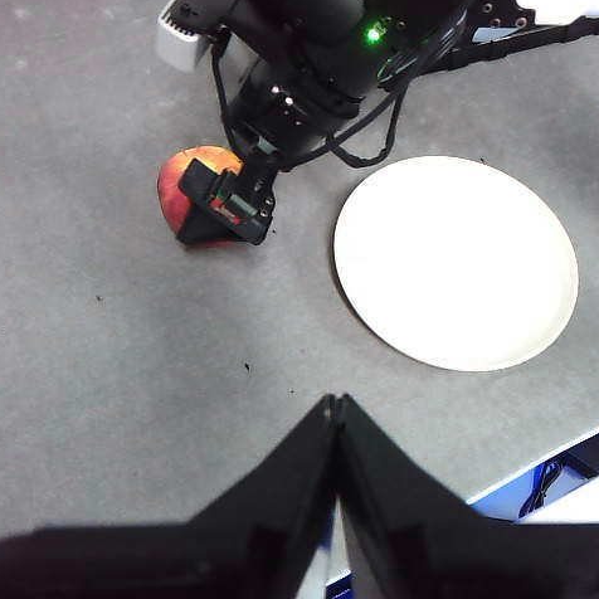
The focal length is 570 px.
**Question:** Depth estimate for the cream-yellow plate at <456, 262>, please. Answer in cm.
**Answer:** 48.7 centimetres.

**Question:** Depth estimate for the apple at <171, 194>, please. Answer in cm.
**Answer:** 42.0 centimetres.

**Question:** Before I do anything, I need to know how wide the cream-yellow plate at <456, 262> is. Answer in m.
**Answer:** 0.203 metres.

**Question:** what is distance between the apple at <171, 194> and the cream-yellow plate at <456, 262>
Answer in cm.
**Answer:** 23.7 centimetres.

